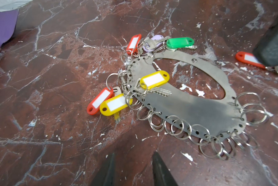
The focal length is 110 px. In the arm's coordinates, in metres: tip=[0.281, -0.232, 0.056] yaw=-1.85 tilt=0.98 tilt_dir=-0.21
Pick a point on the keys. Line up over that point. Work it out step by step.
Keys: pixel (154, 79)
Spot straight below the gripper: (136, 160)
Offset right in the picture ~ 0.031 m
Offset up in the picture ~ 0.100 m
Picture right, in the arm's axes = (cos(yaw), sin(yaw)) = (cos(-1.85), sin(-1.85)) = (-0.276, -0.961)
Picture up, in the arm's axes = (-sin(yaw), cos(yaw)) = (0.961, -0.276)
Move = offset right * picture right + offset up * picture up = 0.031 * (-0.276, -0.961) + 0.100 * (0.961, -0.276) = (0.088, -0.057) m
Target = tip + move = (0.281, -0.232) + (0.088, -0.057) = (0.369, -0.289) m
Distance to move = sqrt(0.088**2 + (-0.057)**2) = 0.105 m
Already lined up (within 0.02 m)? 0.105 >= 0.02, so no
